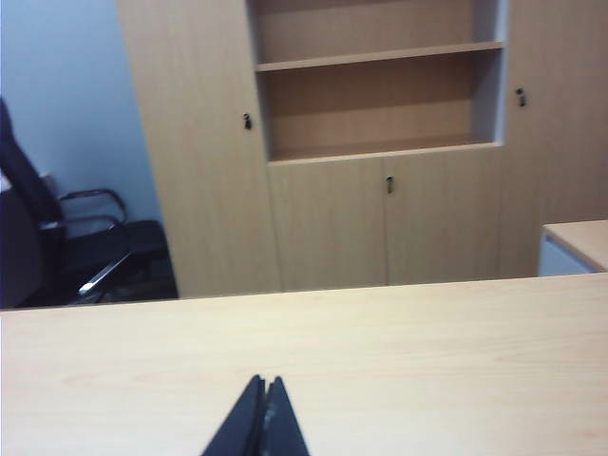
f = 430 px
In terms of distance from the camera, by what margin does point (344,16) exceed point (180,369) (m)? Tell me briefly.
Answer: About 1.46 meters.
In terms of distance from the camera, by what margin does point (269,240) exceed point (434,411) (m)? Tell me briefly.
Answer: About 1.51 meters.
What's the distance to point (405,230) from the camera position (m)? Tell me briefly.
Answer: It's roughly 1.96 meters from the lens.
